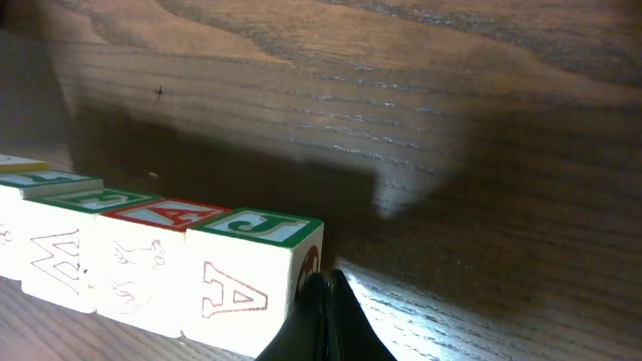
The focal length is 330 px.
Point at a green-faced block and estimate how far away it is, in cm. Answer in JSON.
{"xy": [279, 230], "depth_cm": 9.0}
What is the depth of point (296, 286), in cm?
8.1
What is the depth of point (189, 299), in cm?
8.4
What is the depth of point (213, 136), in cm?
12.6
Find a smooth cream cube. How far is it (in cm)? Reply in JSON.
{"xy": [56, 231], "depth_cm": 9.8}
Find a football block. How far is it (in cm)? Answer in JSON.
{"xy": [253, 250], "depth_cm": 7.8}
